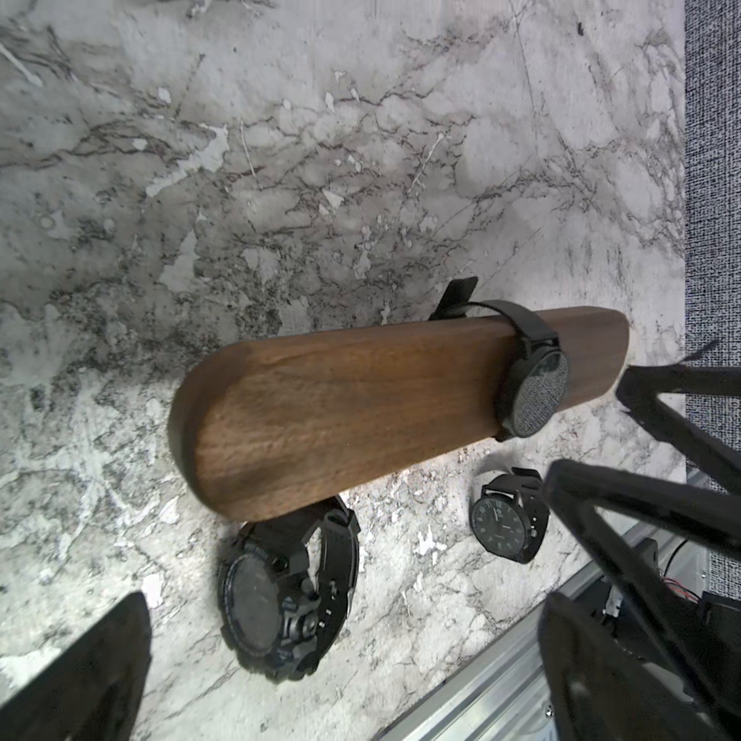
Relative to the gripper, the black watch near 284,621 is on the left.
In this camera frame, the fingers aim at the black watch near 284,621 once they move down.
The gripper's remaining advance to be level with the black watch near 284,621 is 41 millimeters.
